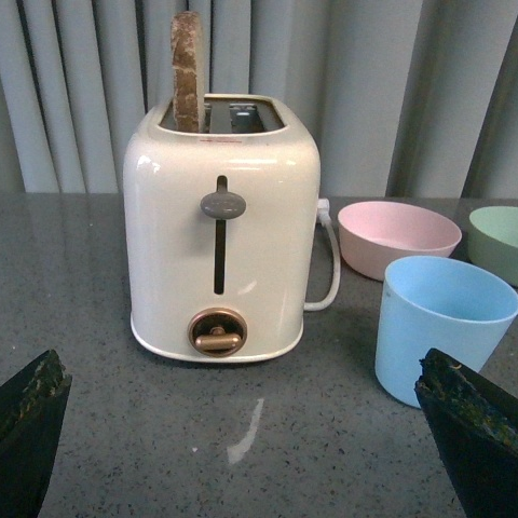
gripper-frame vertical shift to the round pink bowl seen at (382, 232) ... down 14.1 cm
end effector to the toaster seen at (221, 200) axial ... 13.4 cm
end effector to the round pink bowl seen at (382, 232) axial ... 36.1 cm
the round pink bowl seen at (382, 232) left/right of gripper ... right
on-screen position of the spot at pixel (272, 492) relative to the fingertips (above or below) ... below
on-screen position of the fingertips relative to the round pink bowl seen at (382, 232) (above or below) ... below
